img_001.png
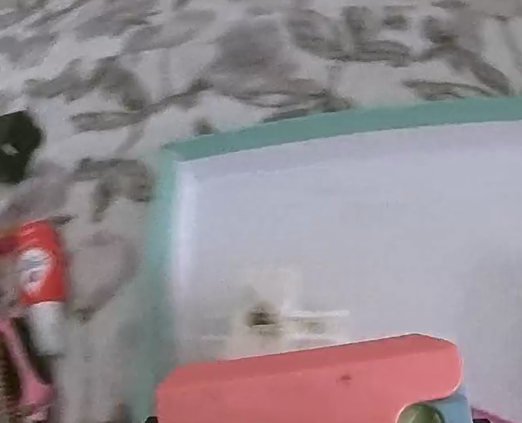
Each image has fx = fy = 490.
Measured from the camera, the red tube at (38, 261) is 24.2 centimeters away.
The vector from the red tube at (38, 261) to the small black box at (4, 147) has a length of 9.8 centimeters.
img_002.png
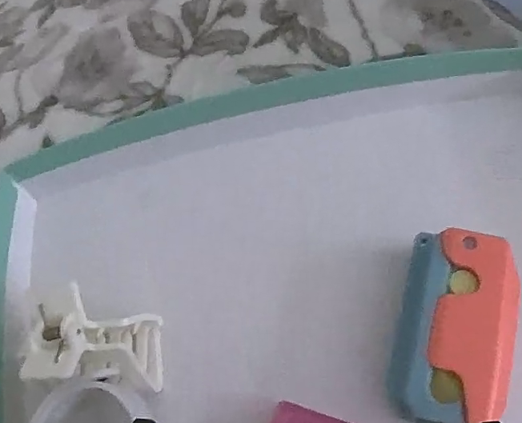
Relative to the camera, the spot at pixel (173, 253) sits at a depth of 21.1 centimeters.
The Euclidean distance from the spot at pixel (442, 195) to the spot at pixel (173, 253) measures 11.8 centimeters.
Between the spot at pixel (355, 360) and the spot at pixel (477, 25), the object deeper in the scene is the spot at pixel (477, 25).
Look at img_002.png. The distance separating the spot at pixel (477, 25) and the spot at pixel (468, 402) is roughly 21.3 centimeters.
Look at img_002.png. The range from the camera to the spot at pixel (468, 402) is 13.8 centimeters.
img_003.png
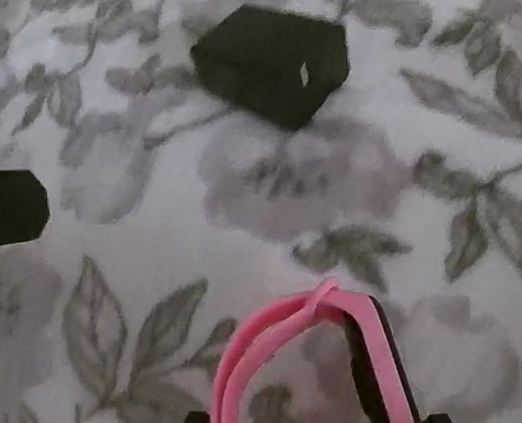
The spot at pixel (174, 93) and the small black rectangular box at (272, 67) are 6.1 centimeters apart.
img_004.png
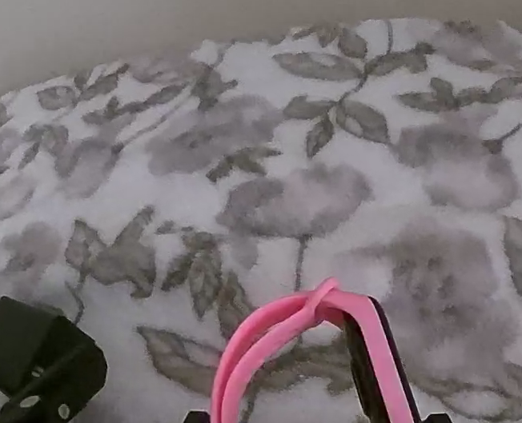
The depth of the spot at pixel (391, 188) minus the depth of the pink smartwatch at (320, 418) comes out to 5.6 centimeters.
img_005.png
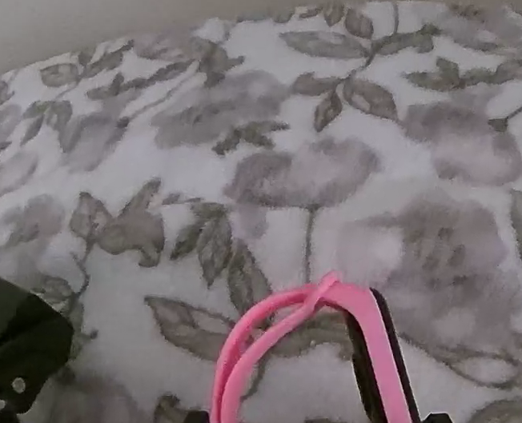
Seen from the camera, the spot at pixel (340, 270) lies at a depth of 18.7 centimeters.
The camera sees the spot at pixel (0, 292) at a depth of 17.6 centimeters.
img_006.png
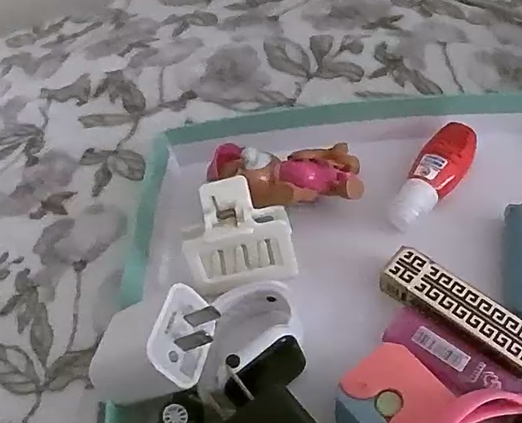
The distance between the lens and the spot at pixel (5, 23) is 56.7 centimeters.
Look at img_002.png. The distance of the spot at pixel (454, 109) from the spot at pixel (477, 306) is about 10.8 centimeters.
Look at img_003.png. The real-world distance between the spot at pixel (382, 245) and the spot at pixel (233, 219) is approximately 5.4 centimeters.
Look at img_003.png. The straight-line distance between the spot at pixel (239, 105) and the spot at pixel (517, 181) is 11.6 centimeters.
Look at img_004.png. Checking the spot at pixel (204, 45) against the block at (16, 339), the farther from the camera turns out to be the spot at pixel (204, 45).
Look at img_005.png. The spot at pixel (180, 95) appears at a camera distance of 29.7 centimeters.
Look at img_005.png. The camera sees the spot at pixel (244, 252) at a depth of 20.2 centimeters.
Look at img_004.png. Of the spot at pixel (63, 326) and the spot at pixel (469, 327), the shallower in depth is the spot at pixel (469, 327).
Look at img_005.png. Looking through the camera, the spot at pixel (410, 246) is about 18.6 centimeters away.
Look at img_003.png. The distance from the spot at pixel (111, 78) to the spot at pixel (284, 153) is 10.7 centimeters.
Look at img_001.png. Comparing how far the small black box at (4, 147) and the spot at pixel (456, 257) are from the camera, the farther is the small black box at (4, 147).
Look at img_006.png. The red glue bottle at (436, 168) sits 24.6 centimeters from the camera.
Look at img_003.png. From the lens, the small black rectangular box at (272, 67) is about 17.7 centimeters away.
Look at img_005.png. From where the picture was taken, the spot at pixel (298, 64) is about 28.5 centimeters away.
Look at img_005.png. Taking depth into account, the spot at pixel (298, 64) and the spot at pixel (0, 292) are 20.3 centimeters apart.
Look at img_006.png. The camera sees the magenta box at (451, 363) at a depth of 18.8 centimeters.
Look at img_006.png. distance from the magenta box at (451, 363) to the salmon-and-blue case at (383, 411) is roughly 3.8 centimeters
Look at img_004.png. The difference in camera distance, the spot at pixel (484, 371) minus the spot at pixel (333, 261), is -3.8 centimeters.
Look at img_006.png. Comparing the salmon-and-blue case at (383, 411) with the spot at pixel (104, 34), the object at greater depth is the spot at pixel (104, 34).
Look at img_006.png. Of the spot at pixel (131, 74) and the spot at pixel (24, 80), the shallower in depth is the spot at pixel (131, 74).
